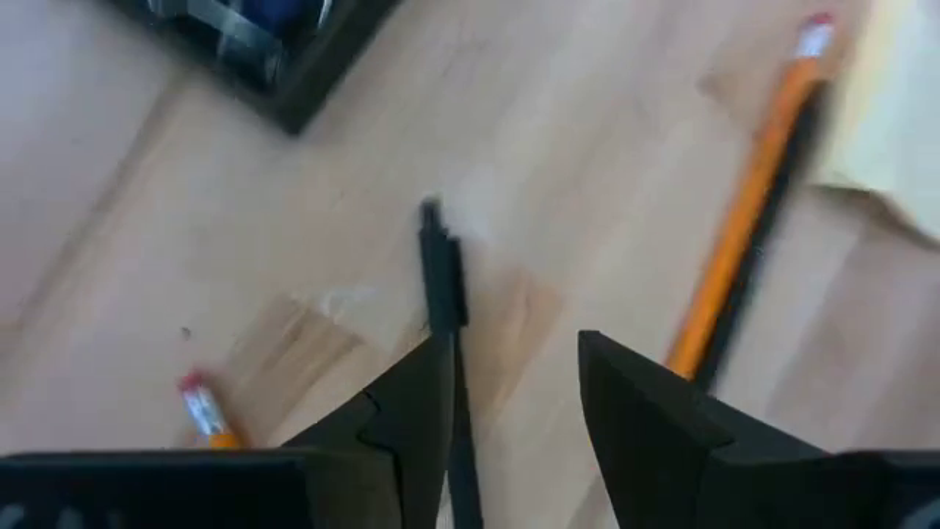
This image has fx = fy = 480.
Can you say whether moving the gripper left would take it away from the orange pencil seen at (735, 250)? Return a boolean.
True
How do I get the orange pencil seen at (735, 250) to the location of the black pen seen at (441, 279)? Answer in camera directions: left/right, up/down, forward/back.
Left 111 millimeters / down 11 millimeters / back 22 millimeters
